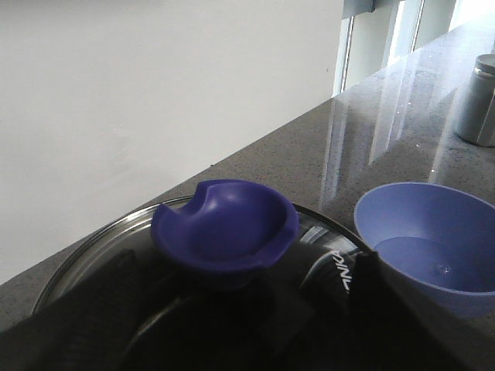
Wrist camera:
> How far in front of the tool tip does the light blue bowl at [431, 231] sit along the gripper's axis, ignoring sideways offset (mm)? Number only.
259
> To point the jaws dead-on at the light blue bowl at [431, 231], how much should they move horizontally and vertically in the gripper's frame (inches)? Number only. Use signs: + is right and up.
8, -5
